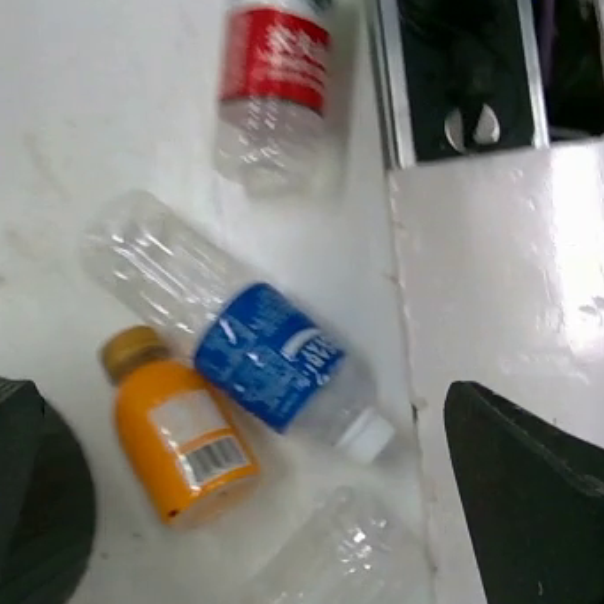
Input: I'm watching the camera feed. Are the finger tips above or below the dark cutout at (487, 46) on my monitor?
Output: Below.
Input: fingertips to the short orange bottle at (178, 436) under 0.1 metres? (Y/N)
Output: N.
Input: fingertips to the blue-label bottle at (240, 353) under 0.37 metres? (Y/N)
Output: Y.
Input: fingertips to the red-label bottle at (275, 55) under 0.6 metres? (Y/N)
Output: Y.
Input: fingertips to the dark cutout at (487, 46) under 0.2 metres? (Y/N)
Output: N.
